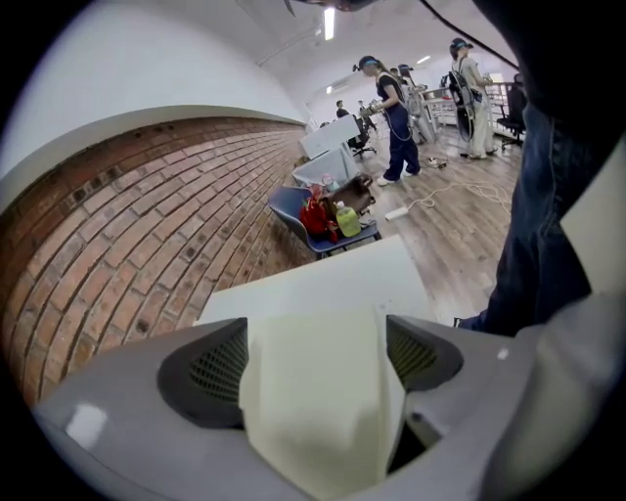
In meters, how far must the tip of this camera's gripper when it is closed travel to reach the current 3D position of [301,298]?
0.168

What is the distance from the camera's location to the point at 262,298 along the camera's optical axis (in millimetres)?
314

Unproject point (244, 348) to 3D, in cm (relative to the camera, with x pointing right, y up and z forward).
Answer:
(-4.2, -5.9, 7.0)

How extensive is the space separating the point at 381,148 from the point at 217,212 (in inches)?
155.19

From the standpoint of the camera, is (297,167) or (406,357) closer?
(406,357)

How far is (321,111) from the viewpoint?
3541 millimetres

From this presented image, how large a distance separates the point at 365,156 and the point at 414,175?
6.610ft

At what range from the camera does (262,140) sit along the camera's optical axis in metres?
1.194

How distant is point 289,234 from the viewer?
111.6 cm

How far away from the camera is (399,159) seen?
1.551 m

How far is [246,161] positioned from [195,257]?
30.84 inches

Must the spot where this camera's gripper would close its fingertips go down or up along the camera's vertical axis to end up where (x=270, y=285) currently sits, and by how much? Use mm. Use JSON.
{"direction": "down", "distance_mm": 37}

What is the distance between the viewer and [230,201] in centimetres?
68.5

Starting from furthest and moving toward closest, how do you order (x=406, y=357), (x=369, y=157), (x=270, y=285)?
1. (x=369, y=157)
2. (x=270, y=285)
3. (x=406, y=357)

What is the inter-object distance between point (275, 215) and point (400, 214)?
115.0cm

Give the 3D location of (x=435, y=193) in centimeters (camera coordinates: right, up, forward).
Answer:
(126.1, 56.8, 124.7)

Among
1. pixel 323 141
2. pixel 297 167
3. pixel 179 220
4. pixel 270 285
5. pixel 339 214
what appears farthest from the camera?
pixel 297 167

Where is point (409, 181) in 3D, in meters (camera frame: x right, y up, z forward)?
(1.194, 0.841, 1.608)

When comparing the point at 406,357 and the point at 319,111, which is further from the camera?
the point at 319,111

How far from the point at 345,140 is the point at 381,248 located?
155.8 centimetres

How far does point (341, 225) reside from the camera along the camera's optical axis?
0.782 metres

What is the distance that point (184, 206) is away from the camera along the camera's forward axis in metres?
0.453

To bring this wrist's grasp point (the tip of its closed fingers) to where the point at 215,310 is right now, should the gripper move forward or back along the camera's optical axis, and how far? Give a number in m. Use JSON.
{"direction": "forward", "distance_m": 0.267}

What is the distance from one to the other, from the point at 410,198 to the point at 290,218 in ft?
4.538

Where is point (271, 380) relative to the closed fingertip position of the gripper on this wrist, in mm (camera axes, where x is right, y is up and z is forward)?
(-78, -155, 68)

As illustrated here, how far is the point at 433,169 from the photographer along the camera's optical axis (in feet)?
4.989

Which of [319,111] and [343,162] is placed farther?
[319,111]
